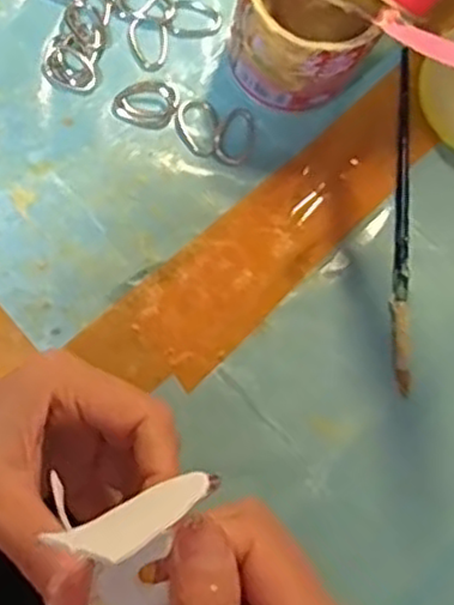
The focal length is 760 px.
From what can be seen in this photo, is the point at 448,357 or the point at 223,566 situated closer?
the point at 223,566

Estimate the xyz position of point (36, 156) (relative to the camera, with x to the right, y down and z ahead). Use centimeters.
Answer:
(-9.5, -7.3, 36.2)

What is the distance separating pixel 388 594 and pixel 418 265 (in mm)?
146

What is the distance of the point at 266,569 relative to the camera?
24.4cm

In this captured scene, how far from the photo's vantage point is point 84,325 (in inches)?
13.94

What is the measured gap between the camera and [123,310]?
0.358 m

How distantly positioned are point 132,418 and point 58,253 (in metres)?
0.115

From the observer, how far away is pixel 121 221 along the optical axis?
362 millimetres

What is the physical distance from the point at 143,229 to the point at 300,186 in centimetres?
7.9

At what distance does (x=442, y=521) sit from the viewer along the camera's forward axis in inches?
14.04

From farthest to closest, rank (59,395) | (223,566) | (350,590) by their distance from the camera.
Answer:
(350,590) → (59,395) → (223,566)

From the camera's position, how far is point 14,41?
0.367 m

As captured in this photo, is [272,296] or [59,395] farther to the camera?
[272,296]

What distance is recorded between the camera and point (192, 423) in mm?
356

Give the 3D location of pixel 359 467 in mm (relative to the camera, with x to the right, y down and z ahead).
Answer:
(57, 72, 360)

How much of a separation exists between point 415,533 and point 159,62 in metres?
0.249

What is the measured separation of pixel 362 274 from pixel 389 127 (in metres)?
0.075

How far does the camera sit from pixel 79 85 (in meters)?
0.369

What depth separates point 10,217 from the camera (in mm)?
355

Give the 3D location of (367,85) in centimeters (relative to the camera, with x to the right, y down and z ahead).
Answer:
(7.0, -11.1, 38.9)

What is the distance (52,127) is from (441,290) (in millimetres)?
203

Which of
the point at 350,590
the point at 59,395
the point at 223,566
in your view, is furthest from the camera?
the point at 350,590

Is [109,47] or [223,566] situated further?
[109,47]
